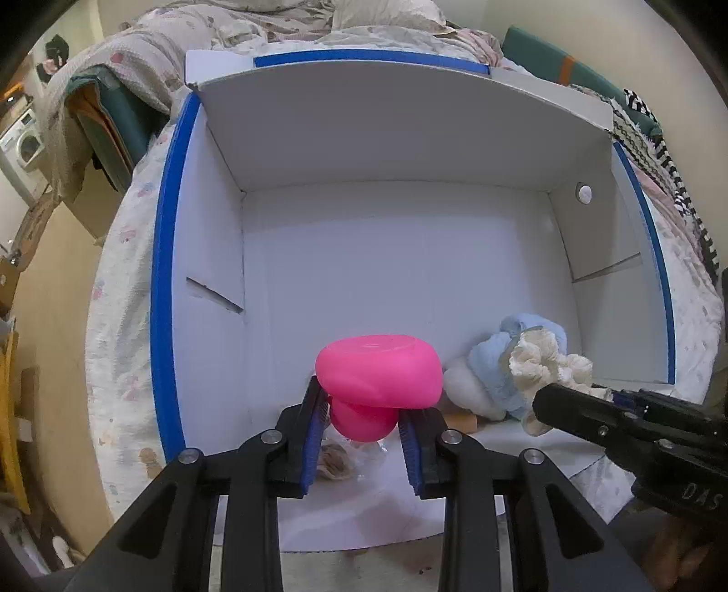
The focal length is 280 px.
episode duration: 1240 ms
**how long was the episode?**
1240 ms

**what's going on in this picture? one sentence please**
a black gripper is holding a squishy pink object over an open white box with a few soft-looking things in it, set on a bed with floral bedding.

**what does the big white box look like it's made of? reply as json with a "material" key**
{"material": "cardboard"}

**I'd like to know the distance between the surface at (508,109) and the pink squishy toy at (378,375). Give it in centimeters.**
roughly 19.9 centimeters

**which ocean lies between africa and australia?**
the indian ocean lies between them.

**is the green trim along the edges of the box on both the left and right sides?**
yes, but it's blue, not green

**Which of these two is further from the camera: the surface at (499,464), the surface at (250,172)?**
the surface at (250,172)

